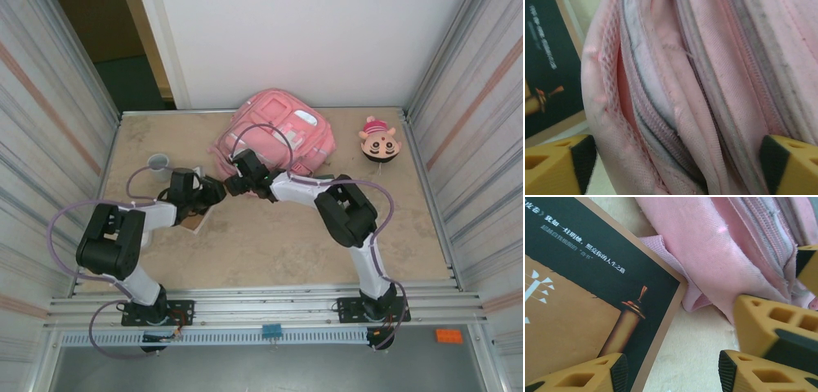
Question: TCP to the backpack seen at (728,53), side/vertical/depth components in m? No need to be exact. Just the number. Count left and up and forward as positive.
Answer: -0.02, +0.04, +0.02

